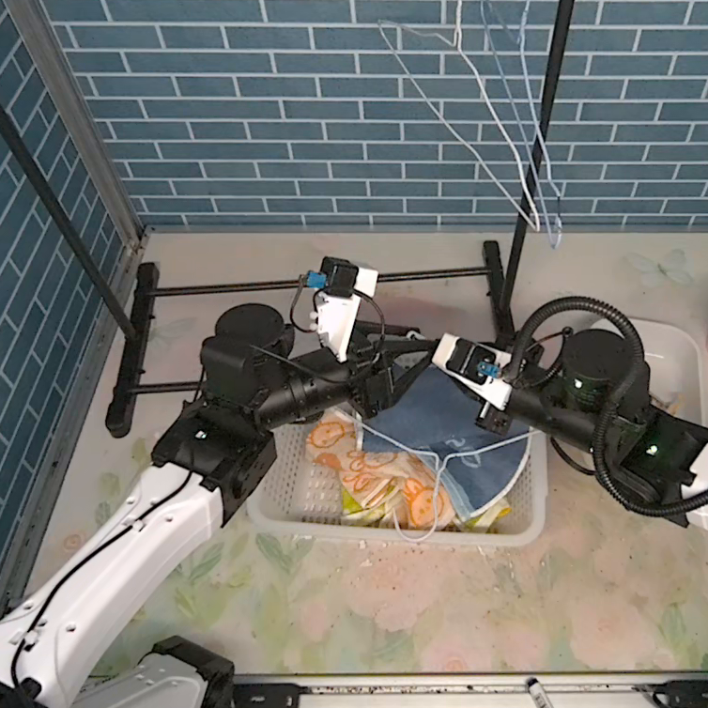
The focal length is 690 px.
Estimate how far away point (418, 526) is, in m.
0.83
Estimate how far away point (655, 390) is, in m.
1.02
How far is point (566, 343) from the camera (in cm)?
59.1
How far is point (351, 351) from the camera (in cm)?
64.3
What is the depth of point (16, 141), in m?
0.77
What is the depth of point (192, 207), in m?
1.23
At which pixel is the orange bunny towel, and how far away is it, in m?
(412, 489), 0.825 m
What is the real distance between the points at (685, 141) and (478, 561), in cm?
73.4
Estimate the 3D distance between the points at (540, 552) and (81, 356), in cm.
77.8
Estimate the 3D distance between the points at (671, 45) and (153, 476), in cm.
88.1
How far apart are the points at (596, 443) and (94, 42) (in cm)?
89.1
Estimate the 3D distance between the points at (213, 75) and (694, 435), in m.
0.83
